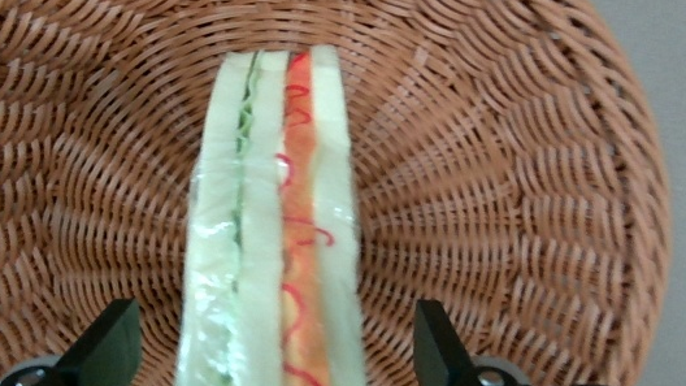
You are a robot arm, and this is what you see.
1. Estimate the gripper-frame move that brings the fingertips to the basket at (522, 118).
Options: 0.098 metres to the right, then 0.057 metres down, then 0.055 metres forward | 0.098 metres to the left, then 0.057 metres down, then 0.055 metres forward | 0.098 metres to the right, then 0.057 metres up, then 0.055 metres forward | 0.098 metres to the left, then 0.057 metres up, then 0.055 metres forward
0.098 metres to the right, then 0.057 metres up, then 0.055 metres forward
2. What's the z-distance of the sandwich from the camera?
Options: 0.429 metres | 0.744 metres | 0.247 metres | 0.143 metres
0.143 metres
3. Which way in the onboard image, up or down, gets the tool pointing at the sandwich?
Options: up | down
up
